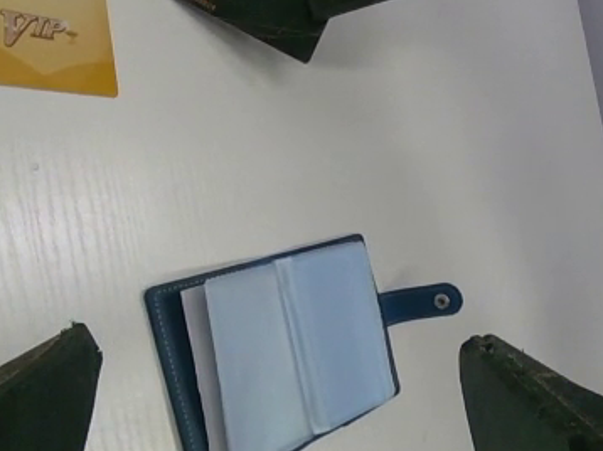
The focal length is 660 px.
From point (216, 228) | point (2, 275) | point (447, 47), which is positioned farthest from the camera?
point (447, 47)

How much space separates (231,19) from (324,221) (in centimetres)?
12.3

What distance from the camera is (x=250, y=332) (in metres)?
0.316

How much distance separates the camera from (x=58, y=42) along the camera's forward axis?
0.290 metres

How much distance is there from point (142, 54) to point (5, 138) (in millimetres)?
83

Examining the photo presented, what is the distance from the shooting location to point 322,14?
34.6 cm

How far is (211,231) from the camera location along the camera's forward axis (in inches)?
12.98

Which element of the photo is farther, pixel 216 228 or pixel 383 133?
pixel 383 133

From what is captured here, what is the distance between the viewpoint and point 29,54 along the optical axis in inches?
11.01

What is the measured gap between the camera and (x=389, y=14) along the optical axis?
480mm

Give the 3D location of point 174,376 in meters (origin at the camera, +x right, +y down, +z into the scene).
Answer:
(-0.057, 0.068, 0.293)

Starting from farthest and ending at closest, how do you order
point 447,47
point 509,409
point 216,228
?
point 447,47 > point 216,228 > point 509,409

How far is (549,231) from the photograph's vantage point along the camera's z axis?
0.609 meters

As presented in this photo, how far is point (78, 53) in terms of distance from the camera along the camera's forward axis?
296 millimetres

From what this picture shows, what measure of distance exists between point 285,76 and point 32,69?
5.97 inches

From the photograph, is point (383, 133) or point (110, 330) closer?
point (110, 330)

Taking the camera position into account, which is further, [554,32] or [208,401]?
[554,32]

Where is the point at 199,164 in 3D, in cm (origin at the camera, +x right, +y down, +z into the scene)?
(-5.1, -3.0, 33.2)

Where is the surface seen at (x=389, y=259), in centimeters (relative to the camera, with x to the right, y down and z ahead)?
(5.7, 2.3, 42.7)

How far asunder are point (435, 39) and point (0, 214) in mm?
370

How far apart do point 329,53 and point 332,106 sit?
36 millimetres

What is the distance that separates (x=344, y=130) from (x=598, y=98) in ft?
1.644

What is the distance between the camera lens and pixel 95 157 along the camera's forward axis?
0.958 ft
